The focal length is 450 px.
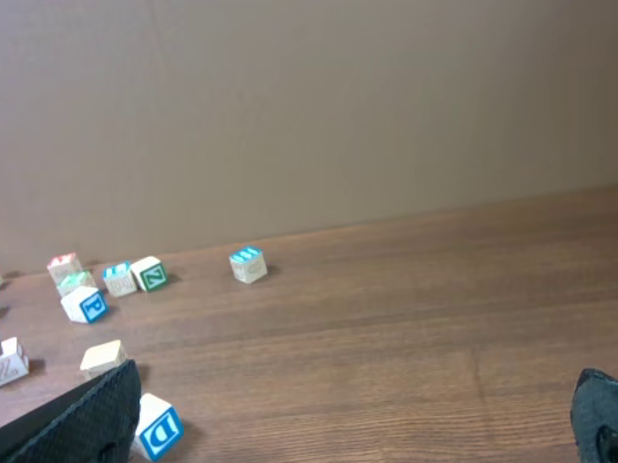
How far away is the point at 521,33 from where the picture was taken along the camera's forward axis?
51.1cm

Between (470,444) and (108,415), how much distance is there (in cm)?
26.3

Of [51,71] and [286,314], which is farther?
[51,71]

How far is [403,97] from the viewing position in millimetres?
555

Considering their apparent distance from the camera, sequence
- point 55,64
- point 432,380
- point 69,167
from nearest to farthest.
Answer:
point 432,380 → point 55,64 → point 69,167

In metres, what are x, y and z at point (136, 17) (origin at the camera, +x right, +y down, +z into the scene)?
(-0.201, -0.252, 0.545)

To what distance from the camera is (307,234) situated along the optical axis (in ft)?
2.07

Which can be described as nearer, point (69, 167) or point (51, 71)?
point (51, 71)

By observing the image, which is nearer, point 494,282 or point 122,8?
point 494,282

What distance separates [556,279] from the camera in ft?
1.37

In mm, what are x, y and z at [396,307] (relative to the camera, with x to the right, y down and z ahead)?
(86, 74, 434)

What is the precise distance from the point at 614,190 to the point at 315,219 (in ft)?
1.34

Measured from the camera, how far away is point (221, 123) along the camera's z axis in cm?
59.0

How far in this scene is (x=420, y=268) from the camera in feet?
1.60

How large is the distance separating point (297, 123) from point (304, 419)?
37.1 centimetres

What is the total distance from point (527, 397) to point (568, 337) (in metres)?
0.08

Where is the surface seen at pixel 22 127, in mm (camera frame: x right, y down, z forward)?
(-367, -134, 615)

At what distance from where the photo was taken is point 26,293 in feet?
2.09

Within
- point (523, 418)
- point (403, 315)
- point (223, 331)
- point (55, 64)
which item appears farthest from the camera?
point (55, 64)

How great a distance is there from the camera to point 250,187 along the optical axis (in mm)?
625

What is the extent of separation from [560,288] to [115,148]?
561mm

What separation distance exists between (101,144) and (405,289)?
1.441 ft

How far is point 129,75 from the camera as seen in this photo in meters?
0.57
